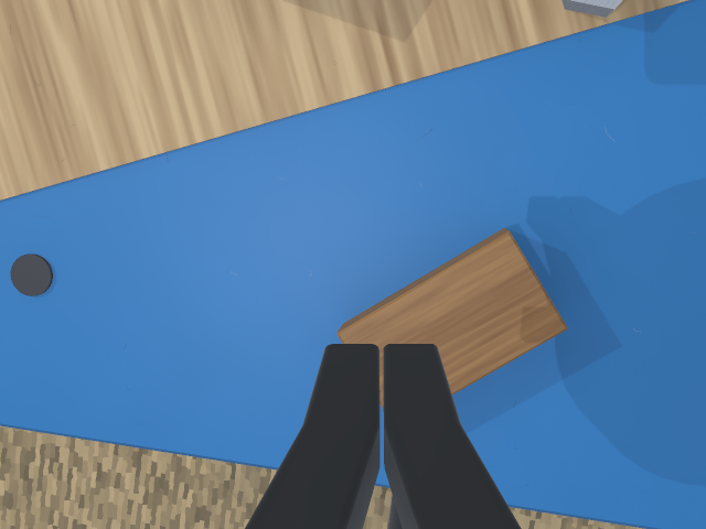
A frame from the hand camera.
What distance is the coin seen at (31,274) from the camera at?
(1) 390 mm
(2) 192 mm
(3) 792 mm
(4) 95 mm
1
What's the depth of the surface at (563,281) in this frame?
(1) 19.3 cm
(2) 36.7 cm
2
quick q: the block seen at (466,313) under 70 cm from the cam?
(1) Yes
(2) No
1
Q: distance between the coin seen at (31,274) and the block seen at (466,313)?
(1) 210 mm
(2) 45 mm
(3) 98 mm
1
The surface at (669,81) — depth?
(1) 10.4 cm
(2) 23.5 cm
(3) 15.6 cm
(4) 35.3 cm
4
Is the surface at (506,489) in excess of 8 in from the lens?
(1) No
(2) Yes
2
